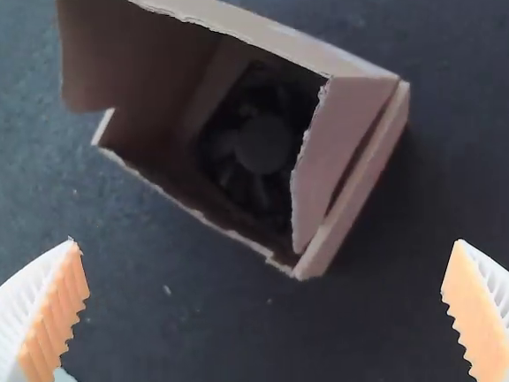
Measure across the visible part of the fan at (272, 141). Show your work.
Real size ≈ 9.5 cm
Edges: (232, 200), (305, 94)
Size in the image = √((305 − 232)² + (200 − 94)²) = 129 px
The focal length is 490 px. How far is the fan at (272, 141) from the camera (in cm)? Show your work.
Depth = focal length × real size / size in the image = 490 × 9.5 / 129 = 36.1 cm
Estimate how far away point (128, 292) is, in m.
0.392
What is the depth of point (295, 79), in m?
0.362
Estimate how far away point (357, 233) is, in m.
0.350
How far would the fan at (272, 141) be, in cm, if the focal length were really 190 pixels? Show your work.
Depth = focal length × real size / size in the image = 190 × 9.5 / 129 = 14.0 cm
